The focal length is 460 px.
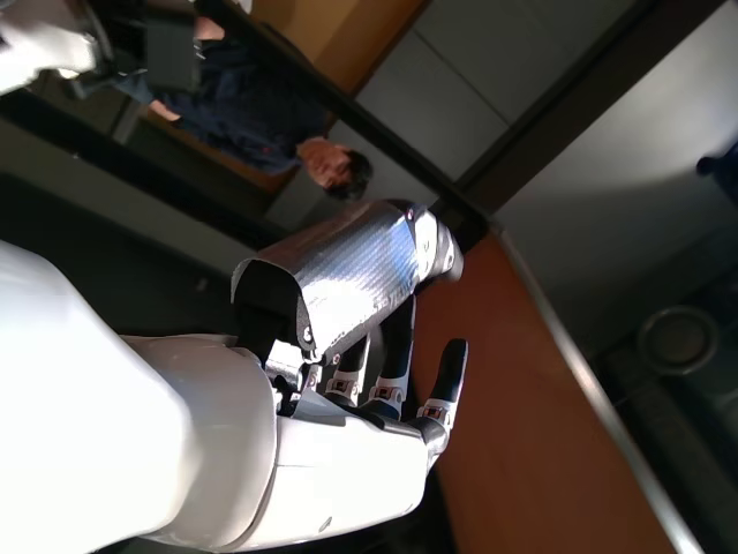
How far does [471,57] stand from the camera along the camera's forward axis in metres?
2.185

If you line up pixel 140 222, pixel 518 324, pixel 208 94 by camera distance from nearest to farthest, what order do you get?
pixel 518 324
pixel 208 94
pixel 140 222

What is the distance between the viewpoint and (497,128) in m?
2.401

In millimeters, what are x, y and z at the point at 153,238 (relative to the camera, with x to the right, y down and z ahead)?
(-1042, -199, 2157)

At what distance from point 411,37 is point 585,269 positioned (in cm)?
156.9

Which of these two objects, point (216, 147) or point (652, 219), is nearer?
point (216, 147)

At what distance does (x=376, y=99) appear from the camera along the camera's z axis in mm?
2246

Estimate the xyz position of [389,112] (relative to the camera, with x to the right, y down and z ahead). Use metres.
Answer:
(0.085, -0.845, 2.288)

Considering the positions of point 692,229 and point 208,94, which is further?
point 692,229

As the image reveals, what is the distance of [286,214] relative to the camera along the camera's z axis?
97.52 inches

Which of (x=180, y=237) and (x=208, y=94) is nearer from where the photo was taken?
(x=208, y=94)

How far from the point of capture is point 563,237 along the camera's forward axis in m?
2.421

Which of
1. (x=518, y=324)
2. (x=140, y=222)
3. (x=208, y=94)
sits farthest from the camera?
(x=140, y=222)

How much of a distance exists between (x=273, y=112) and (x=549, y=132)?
4.622 feet

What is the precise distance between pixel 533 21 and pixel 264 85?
1405 millimetres

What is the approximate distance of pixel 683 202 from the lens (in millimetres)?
2372

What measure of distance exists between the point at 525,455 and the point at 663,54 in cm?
207.7

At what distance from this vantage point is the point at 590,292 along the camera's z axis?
2715 mm

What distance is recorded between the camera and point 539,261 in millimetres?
2507

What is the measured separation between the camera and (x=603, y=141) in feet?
6.901

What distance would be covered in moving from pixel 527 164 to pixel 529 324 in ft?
5.979

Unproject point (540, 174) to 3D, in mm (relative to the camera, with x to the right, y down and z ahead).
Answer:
(804, -503, 2167)

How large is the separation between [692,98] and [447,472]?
7.222ft
